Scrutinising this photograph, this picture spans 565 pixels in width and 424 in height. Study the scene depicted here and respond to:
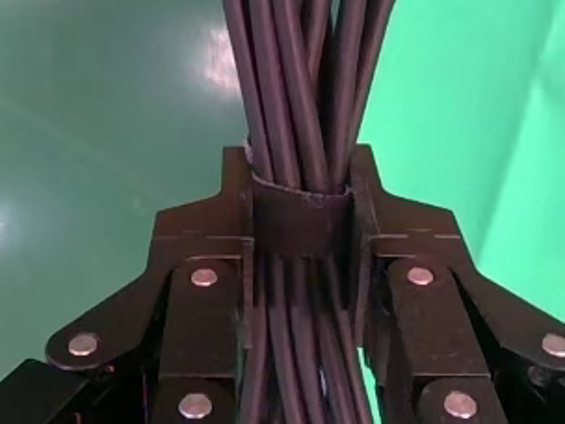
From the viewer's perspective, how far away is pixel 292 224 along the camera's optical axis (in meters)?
0.150

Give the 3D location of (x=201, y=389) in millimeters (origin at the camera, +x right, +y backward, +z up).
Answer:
(-10, -99, -21)

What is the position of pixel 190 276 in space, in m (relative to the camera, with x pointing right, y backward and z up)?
(-0.014, -0.123, -0.010)

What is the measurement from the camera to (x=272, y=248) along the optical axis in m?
0.152

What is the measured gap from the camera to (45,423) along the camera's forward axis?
3.73 inches

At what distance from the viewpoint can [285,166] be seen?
0.493 feet

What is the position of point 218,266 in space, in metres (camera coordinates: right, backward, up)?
(-0.010, -0.126, -0.008)

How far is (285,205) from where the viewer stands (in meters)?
0.149

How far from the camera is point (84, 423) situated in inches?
4.03

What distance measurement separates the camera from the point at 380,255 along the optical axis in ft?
0.430

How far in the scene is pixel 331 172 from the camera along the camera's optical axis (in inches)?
6.01

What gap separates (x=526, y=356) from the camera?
4.32 inches
